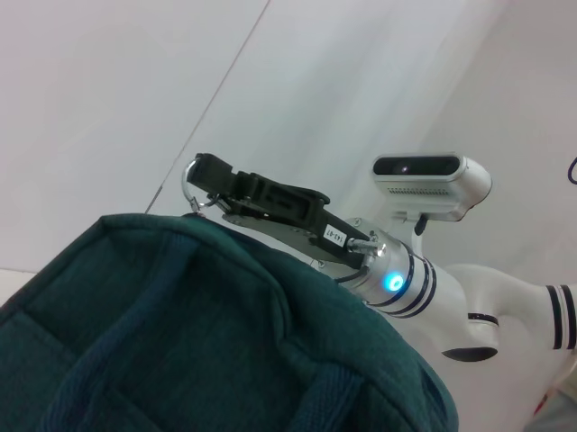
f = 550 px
In this photo, of point <273, 117> and point <544, 80>, the one closer to the camera is point <273, 117>.
The depth of point <300, 147> exceeds that of point <94, 36> by 49 centimetres.
Of point <96, 199> and point <370, 82>, the lower depth value goes to point <96, 199>.
From point <96, 199> to point <328, 58> it is 48 centimetres.
